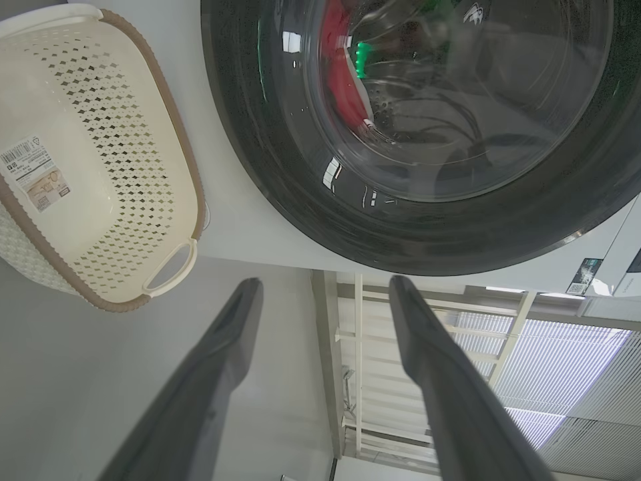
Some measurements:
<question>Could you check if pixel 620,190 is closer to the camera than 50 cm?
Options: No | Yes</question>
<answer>Yes</answer>
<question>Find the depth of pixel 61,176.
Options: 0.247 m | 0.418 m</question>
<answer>0.418 m</answer>
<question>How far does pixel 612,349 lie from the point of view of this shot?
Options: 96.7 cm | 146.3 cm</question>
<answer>146.3 cm</answer>
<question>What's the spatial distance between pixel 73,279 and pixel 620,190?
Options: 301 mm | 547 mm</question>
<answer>547 mm</answer>
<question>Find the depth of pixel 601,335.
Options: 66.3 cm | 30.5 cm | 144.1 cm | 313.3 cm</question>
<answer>144.1 cm</answer>
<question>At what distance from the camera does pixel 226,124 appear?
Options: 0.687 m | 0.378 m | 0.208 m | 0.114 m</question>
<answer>0.378 m</answer>
